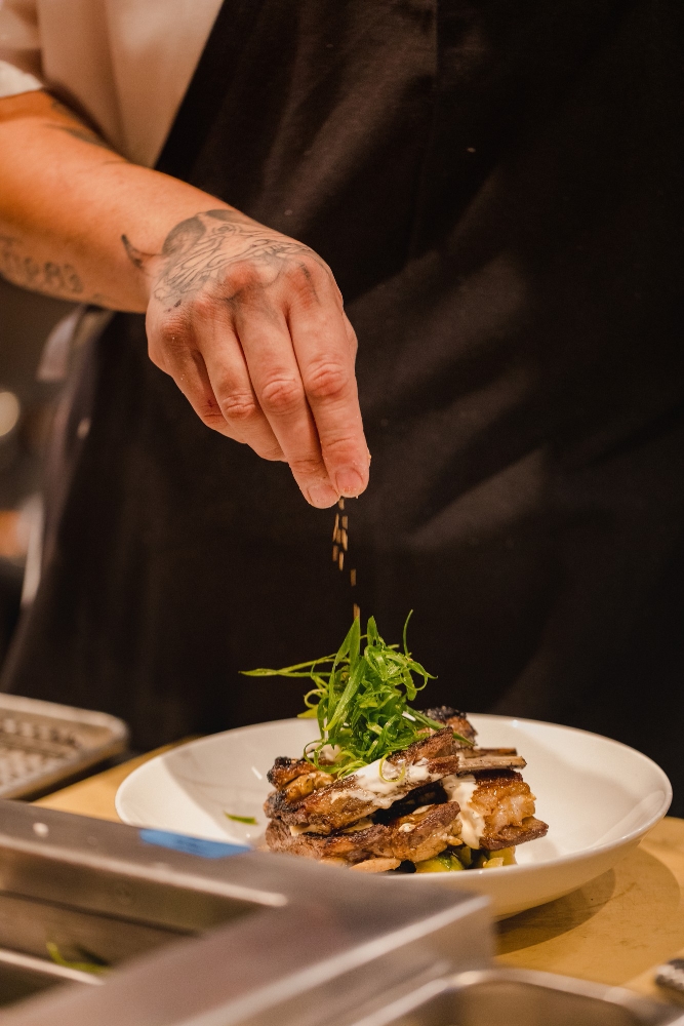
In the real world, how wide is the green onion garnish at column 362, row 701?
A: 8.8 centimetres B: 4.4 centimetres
A
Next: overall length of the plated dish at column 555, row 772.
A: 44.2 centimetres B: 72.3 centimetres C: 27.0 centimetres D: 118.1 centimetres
C
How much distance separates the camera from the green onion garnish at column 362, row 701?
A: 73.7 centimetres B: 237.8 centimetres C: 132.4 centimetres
A
